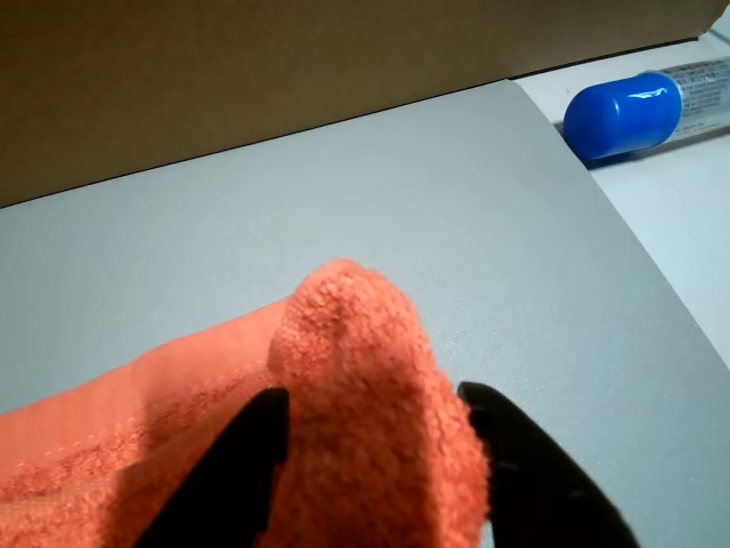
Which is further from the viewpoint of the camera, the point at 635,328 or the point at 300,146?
the point at 300,146

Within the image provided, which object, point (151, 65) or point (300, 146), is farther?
point (300, 146)

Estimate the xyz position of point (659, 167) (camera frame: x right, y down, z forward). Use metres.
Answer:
(0.123, -0.050, 0.149)

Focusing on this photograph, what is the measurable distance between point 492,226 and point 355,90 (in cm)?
6.7

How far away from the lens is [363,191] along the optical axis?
0.455ft

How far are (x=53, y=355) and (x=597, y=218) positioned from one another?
179 mm

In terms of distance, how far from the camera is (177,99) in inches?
4.71

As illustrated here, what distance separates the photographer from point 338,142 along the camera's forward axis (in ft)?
0.480

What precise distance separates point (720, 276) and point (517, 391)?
0.087 m

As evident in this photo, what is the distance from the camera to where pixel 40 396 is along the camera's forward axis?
0.110 m

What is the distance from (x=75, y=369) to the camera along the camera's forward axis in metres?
0.113

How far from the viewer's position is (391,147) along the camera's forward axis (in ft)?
0.479

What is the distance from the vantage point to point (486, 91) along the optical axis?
0.518ft

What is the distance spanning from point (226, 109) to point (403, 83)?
6.5 cm

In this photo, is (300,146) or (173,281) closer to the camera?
(173,281)

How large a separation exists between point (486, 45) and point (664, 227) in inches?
3.55

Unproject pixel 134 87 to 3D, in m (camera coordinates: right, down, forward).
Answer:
(-0.056, -0.060, 0.112)

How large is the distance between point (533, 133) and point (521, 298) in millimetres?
69

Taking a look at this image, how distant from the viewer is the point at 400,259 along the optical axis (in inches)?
5.09

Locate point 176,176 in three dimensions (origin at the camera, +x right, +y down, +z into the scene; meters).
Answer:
(-0.055, -0.043, 0.138)

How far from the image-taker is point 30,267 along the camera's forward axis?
0.124 meters
